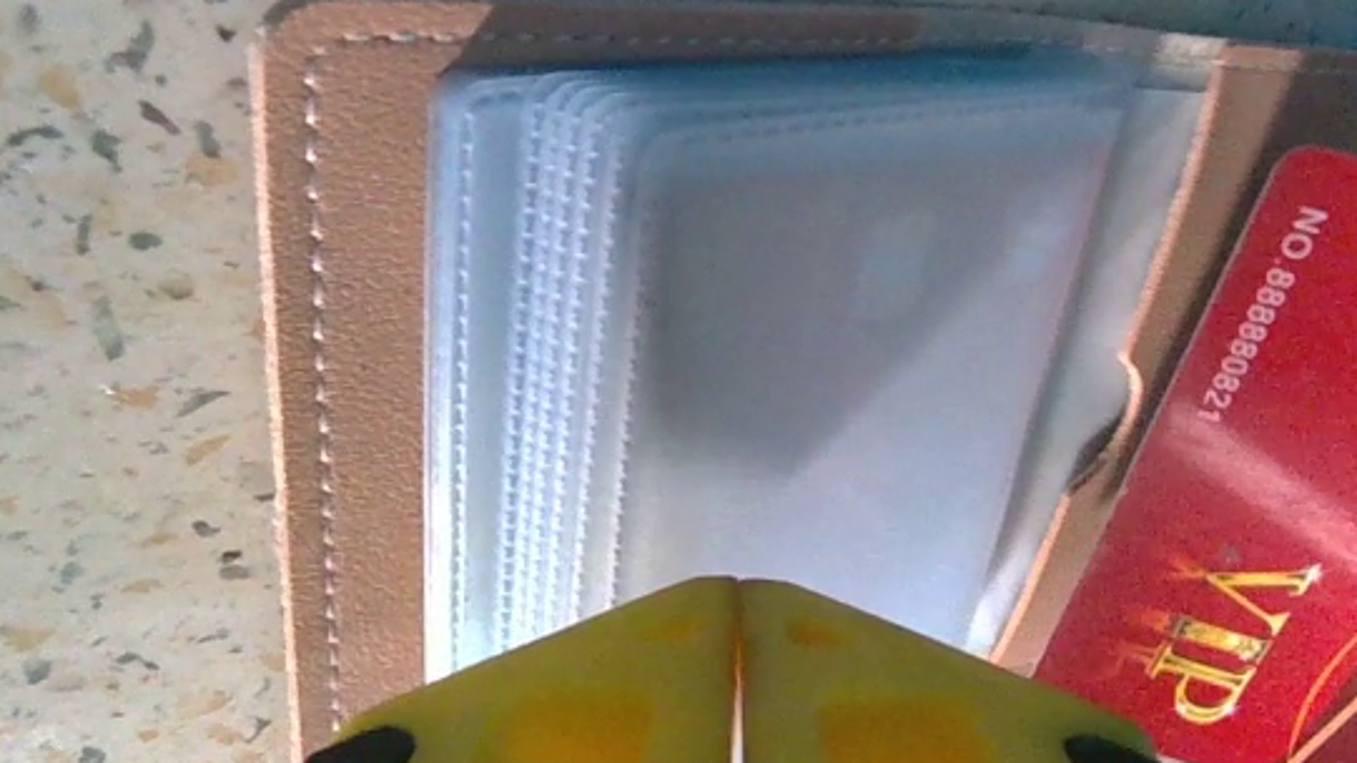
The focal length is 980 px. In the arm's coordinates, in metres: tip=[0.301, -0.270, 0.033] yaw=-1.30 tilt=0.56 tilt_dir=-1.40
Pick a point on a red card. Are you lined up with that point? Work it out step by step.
Red card: at (1318, 518)
Spot straight below the gripper: (635, 495)
Gap right in the image ≈ 0.074 m
Gap up in the image ≈ -0.010 m
Image right, in the arm's axes = (cos(yaw), sin(yaw)) = (cos(-1.30), sin(-1.30)) = (0.267, -0.964)
Image up, in the arm's axes = (-sin(yaw), cos(yaw)) = (0.964, 0.267)
Move = gap right · image right + gap up · image up = 0.074 · (0.267, -0.964) + (-0.010) · (0.964, 0.267) = (0.010, -0.074) m
Target = tip + move = (0.301, -0.270) + (0.010, -0.074) = (0.311, -0.344) m
Length of the move = √(0.010² + (-0.074)²) = 0.075 m
Lined up (within 0.02 m)? 0.075 ≥ 0.02, so no
